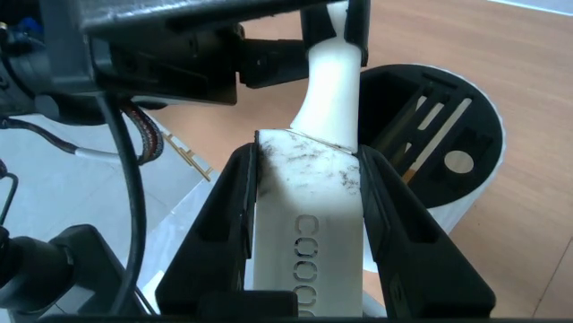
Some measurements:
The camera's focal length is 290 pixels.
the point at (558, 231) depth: 35.8 centimeters
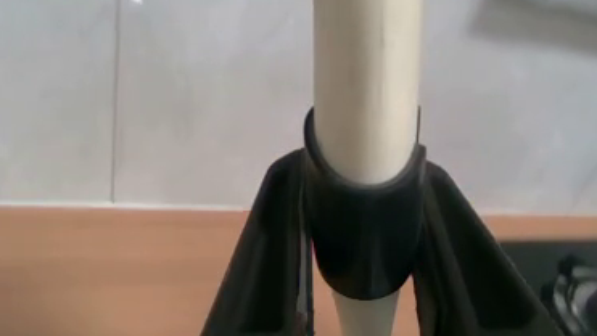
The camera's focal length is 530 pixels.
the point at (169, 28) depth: 59.1 centimeters
